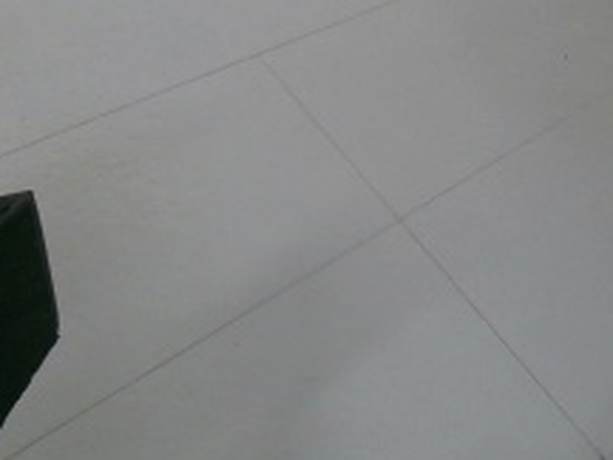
Q: the depth at point (276, 313)?
(A) 201 millimeters (B) 407 millimeters
A: A
Q: the depth at point (242, 163)?
(A) 124 millimeters (B) 230 millimeters
A: B
Q: Give me the depth of point (381, 143).
(A) 248 millimeters (B) 507 millimeters
A: A
